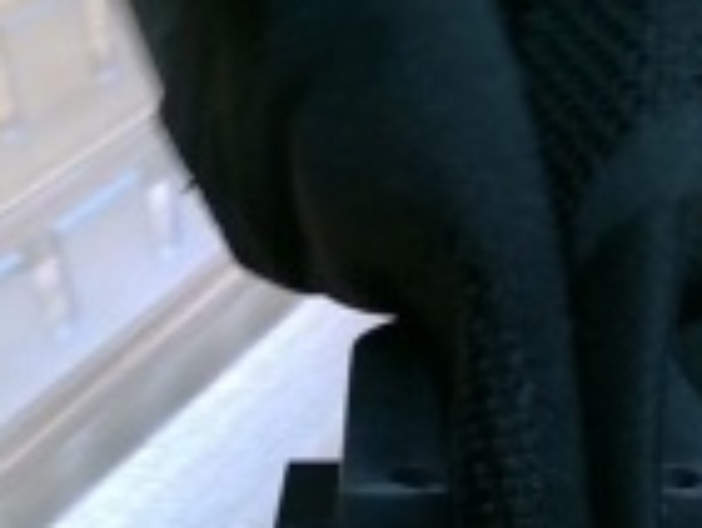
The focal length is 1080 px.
<question>In terms of distance from the camera, by what margin does pixel (77, 236) exceed pixel (480, 420)?</question>
<answer>Approximately 19.4 centimeters.</answer>
<question>Tell which is farther away: pixel (246, 430) or pixel (480, 520).</question>
<answer>I think pixel (246, 430).</answer>
<question>If you stretched a string from pixel (435, 490) straight to pixel (77, 236), how long would it be?</question>
<answer>~20.8 centimeters</answer>
<question>Give me the depth of pixel (435, 490).</question>
<answer>The camera is 8.0 centimeters from pixel (435, 490).</answer>
<question>Report the depth value at pixel (599, 351).</question>
<answer>7.9 centimeters.</answer>
